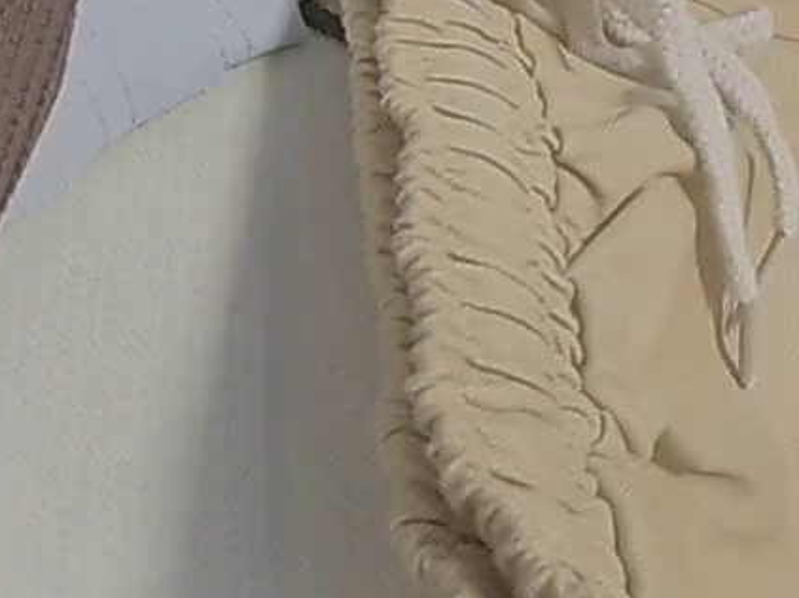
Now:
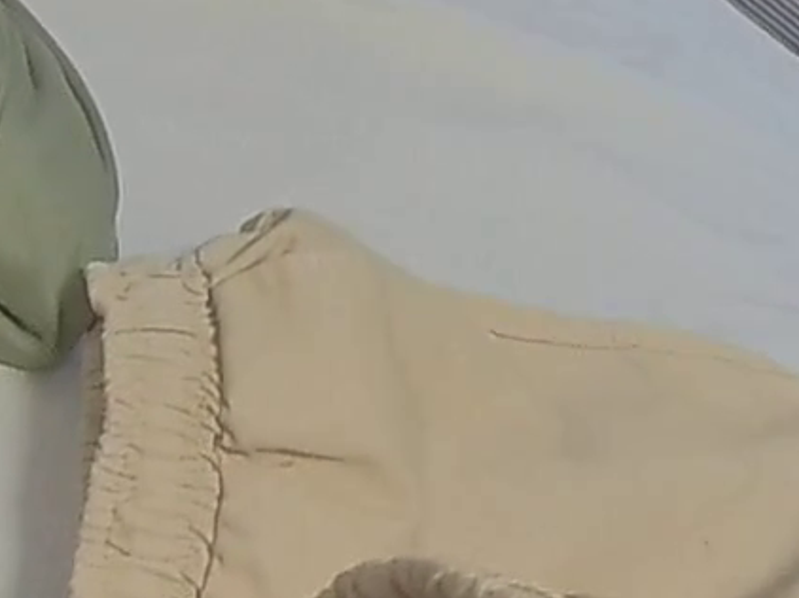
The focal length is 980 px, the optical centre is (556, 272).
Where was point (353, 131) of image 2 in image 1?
out of view
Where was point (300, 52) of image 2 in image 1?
out of view
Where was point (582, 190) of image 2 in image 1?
out of view
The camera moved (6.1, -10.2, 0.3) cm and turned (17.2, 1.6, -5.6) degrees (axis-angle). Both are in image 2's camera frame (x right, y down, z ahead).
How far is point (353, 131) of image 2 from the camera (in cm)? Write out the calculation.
Match in image 1: out of view, so can't triangulate
Depth by eye ≈ 41.3 cm
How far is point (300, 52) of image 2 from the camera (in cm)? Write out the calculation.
Match in image 1: out of view, so can't triangulate
Depth by eye ≈ 42.4 cm
